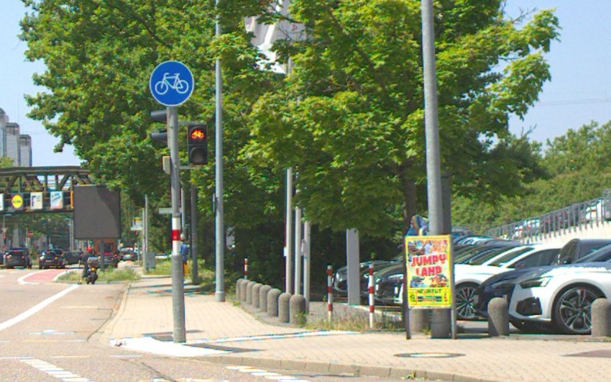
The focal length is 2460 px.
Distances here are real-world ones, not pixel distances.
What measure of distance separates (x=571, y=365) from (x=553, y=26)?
8.67 m

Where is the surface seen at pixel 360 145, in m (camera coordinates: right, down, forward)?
(0.72, -0.59, 32.36)

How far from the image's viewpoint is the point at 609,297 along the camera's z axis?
108ft

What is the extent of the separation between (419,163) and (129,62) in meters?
31.9

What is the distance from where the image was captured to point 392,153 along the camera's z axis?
32595mm

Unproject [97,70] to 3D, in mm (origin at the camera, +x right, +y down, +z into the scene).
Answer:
(-5582, -3220, 65996)

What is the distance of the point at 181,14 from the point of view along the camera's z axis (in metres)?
69.5

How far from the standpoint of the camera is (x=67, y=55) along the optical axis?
64.0 meters

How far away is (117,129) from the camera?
6685cm

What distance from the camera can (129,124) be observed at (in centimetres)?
6691

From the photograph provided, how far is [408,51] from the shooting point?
32666 millimetres

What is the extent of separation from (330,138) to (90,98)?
144 ft

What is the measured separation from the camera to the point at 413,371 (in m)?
25.1

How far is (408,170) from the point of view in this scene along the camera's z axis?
115 ft

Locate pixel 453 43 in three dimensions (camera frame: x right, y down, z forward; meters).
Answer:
(1.80, -1.79, 30.33)

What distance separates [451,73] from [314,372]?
232 inches
